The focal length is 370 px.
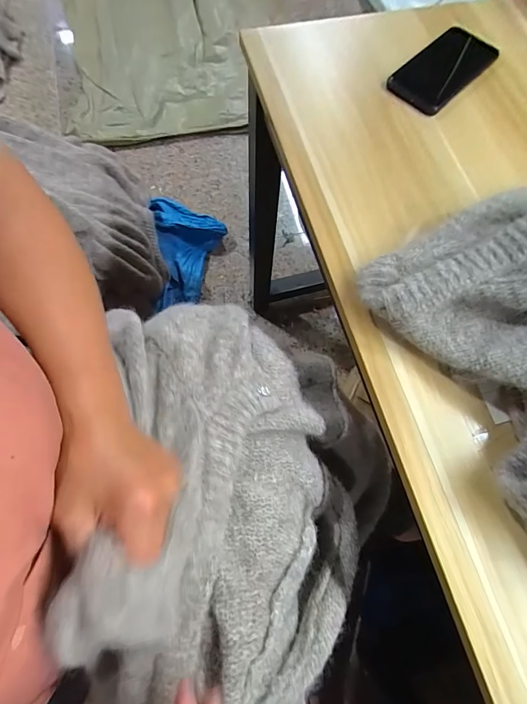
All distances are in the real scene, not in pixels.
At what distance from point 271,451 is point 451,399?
17.4cm

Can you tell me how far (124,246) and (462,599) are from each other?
2.796ft

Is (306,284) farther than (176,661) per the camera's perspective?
Yes

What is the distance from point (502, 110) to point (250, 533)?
61.0cm

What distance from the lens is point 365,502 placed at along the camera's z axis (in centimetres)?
50.0

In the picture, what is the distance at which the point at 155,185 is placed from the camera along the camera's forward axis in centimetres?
125.5

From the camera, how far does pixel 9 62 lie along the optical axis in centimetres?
135.0

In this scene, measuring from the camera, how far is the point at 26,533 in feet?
0.65

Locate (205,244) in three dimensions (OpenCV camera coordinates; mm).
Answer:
(-186, -342, 1172)

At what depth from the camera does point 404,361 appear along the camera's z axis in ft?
1.16

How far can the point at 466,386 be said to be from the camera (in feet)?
1.12

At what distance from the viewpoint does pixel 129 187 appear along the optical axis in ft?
3.25

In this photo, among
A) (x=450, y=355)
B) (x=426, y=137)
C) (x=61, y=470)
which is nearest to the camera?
(x=61, y=470)

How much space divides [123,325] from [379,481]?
15.53 inches

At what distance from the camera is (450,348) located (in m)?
0.33

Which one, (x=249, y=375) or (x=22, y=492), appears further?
(x=249, y=375)

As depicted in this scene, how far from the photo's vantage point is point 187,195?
4.119 feet

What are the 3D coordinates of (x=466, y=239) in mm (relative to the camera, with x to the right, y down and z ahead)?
(192, -106, 348)

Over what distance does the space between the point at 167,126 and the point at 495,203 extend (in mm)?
1270

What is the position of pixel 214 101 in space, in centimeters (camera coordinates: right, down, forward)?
(-18.4, -93.5, 137.6)

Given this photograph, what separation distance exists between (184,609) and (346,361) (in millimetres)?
897

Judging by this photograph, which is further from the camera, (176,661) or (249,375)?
(249,375)

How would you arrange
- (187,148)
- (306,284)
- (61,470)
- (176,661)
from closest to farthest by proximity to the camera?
1. (61,470)
2. (176,661)
3. (306,284)
4. (187,148)
